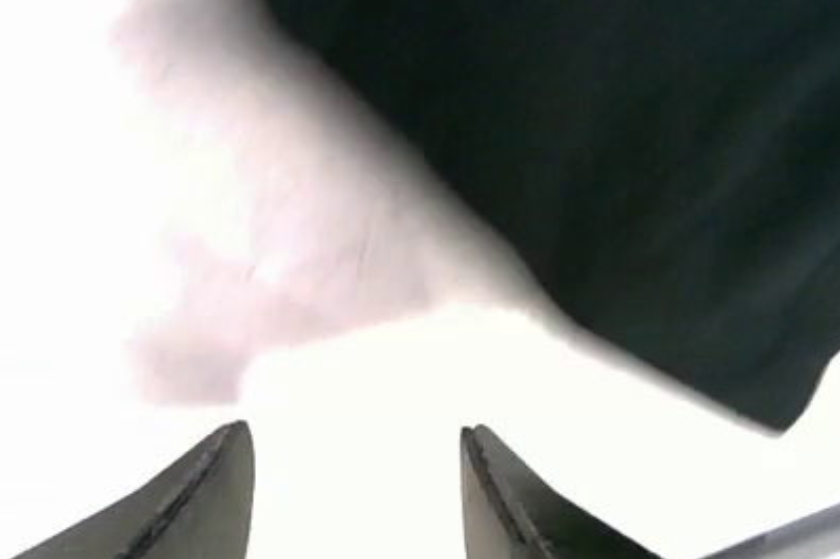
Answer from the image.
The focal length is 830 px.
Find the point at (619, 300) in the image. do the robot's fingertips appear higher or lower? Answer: The robot's fingertips are lower in the image.
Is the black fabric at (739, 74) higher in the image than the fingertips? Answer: Yes.
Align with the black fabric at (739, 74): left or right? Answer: It's right for the black fabric at (739, 74).
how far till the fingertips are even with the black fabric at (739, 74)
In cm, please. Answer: 4.4 centimetres along the approach axis.
